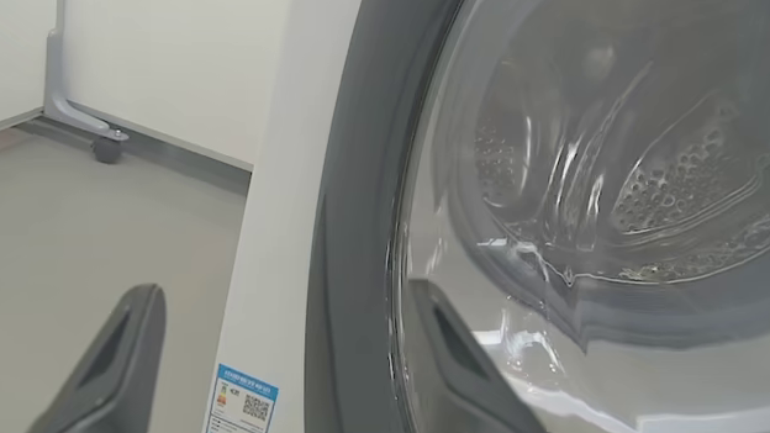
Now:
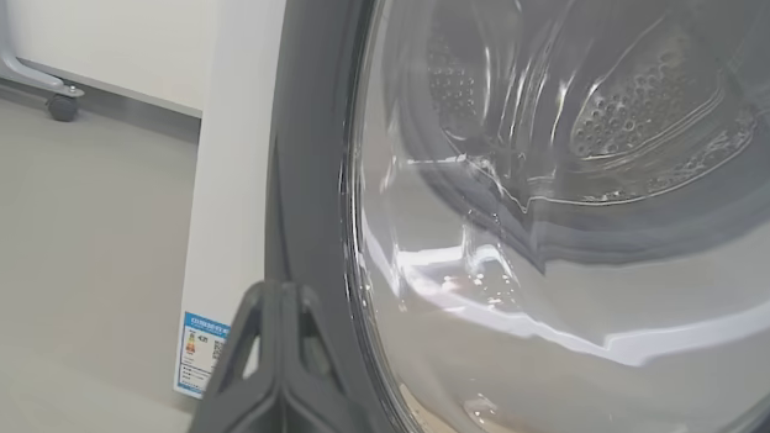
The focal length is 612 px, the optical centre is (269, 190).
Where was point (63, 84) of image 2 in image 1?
[109, 128]
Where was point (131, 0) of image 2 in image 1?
[180, 52]
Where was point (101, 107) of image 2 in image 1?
[143, 151]
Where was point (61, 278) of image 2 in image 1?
[96, 320]
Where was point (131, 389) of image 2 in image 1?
out of view
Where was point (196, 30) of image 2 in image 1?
[242, 83]
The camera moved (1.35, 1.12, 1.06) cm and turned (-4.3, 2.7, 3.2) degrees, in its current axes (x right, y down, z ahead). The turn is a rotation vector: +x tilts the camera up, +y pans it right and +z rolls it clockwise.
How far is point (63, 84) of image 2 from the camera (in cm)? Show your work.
In image 1: (109, 128)
Lens distortion: small
Without the rotation = (109, 128) rotated by (4.3, -2.7, -3.2) degrees = (71, 90)
Shift in x = 71 - 63 = 8 px, too small to triangulate
Depth ~ 118.8 cm
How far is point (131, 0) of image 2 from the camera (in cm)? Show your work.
In image 1: (180, 52)
Lens distortion: small
Without the rotation = (180, 52) rotated by (4.3, -2.7, -3.2) degrees = (139, 8)
Shift in x = 139 - 131 = 8 px, too small to triangulate
Depth ~ 107.8 cm
